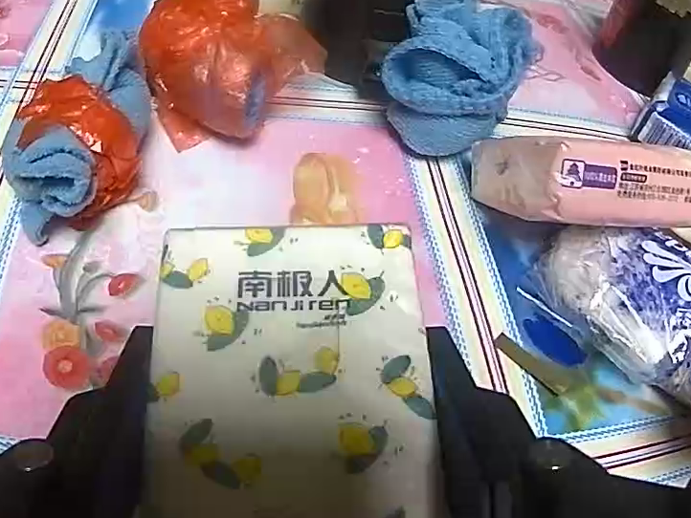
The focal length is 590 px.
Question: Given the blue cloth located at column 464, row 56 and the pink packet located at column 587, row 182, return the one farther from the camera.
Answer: The blue cloth is the more distant one.

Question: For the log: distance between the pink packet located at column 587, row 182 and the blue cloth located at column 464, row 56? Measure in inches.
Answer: Roughly 2.4 inches in a straight line.

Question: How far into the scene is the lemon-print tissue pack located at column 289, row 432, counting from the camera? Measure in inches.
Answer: It's about 3.8 inches away.

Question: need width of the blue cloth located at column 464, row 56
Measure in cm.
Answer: 4.4 centimetres wide.

